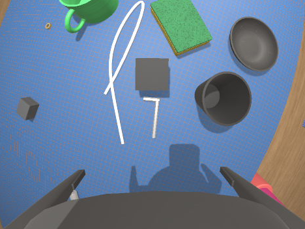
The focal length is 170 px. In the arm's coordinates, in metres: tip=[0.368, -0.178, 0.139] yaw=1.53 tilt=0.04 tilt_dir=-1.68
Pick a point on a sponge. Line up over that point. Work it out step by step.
Sponge: pixel (180, 22)
Going straight down, the gripper lands at: (156, 119)
Gap right in the image: about 0.044 m
Gap up in the image: about 0.175 m
Image right, in the arm's axes = (cos(yaw), sin(yaw)) = (cos(1.53), sin(1.53)) = (0.041, 0.999)
Image up, in the arm's axes = (-sin(yaw), cos(yaw)) = (-0.999, 0.041)
Move = gap right * image right + gap up * image up = 0.044 * (0.041, 0.999) + 0.175 * (-0.999, 0.041) = (-0.173, 0.051) m
New position = tip + move = (0.368, -0.178) + (-0.173, 0.051) = (0.195, -0.127) m
Length of the move = sqrt((-0.173)^2 + 0.051^2) = 0.180 m
Already lined up (within 0.02 m)? 0.180 >= 0.02, so no
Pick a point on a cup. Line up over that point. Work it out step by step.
Cup: pixel (224, 98)
Going straight down, the gripper lands at: (156, 119)
Gap right in the image: about 0.125 m
Gap up in the image: about 0.044 m
Image right, in the arm's axes = (cos(yaw), sin(yaw)) = (cos(1.53), sin(1.53)) = (0.041, 0.999)
Image up, in the arm's axes = (-sin(yaw), cos(yaw)) = (-0.999, 0.041)
Move = gap right * image right + gap up * image up = 0.125 * (0.041, 0.999) + 0.044 * (-0.999, 0.041) = (-0.039, 0.127) m
New position = tip + move = (0.368, -0.178) + (-0.039, 0.127) = (0.329, -0.051) m
Length of the move = sqrt((-0.039)^2 + 0.127^2) = 0.133 m
Already lined up (within 0.02 m)? 0.133 >= 0.02, so no
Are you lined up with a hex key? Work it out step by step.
Hex key: pixel (155, 113)
Going straight down, the gripper lands at: (156, 119)
Gap right in the image: about -0.001 m
Gap up in the image: about 0.012 m
Image right, in the arm's axes = (cos(yaw), sin(yaw)) = (cos(1.53), sin(1.53)) = (0.041, 0.999)
Image up, in the arm's axes = (-sin(yaw), cos(yaw)) = (-0.999, 0.041)
Move = gap right * image right + gap up * image up = -0.001 * (0.041, 0.999) + 0.012 * (-0.999, 0.041) = (-0.012, -0.001) m
New position = tip + move = (0.368, -0.178) + (-0.012, -0.001) = (0.356, -0.179) m
Length of the move = sqrt((-0.012)^2 + (-0.001)^2) = 0.012 m
Lined up (within 0.02 m)? 0.012 < 0.02, so yes
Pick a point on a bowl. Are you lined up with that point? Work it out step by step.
Bowl: pixel (253, 44)
Going straight down, the gripper lands at: (156, 119)
Gap right in the image: about 0.203 m
Gap up in the image: about 0.163 m
Image right, in the arm's axes = (cos(yaw), sin(yaw)) = (cos(1.53), sin(1.53)) = (0.041, 0.999)
Image up, in the arm's axes = (-sin(yaw), cos(yaw)) = (-0.999, 0.041)
Move = gap right * image right + gap up * image up = 0.203 * (0.041, 0.999) + 0.163 * (-0.999, 0.041) = (-0.155, 0.209) m
New position = tip + move = (0.368, -0.178) + (-0.155, 0.209) = (0.213, 0.031) m
Length of the move = sqrt((-0.155)^2 + 0.209^2) = 0.260 m
Lined up (within 0.02 m)? 0.260 >= 0.02, so no
